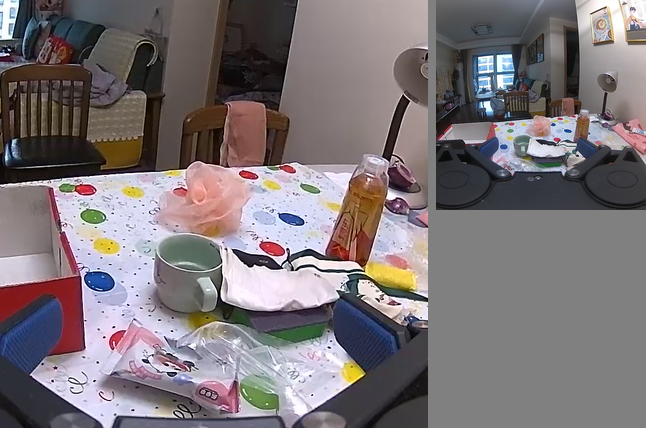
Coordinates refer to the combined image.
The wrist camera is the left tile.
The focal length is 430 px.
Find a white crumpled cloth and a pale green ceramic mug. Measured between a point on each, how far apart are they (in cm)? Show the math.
White crumpled cloth: at (272, 287), depth ≈ 51.9 cm
Pale green ceramic mug: at (189, 278), depth ≈ 47.9 cm
Gap in the image plane ≈ 10.4 cm
Depth gap = 51.9 - 47.9 = 4.0 cm
Total distance = √(gap in the image plane² + depth gap²) = √(10.4² + 4.0²) = 11.1 cm
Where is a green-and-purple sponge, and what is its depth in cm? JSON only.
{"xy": [289, 321], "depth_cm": 47.7}
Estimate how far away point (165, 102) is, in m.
2.391
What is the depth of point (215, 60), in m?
2.421
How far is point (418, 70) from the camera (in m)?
0.751
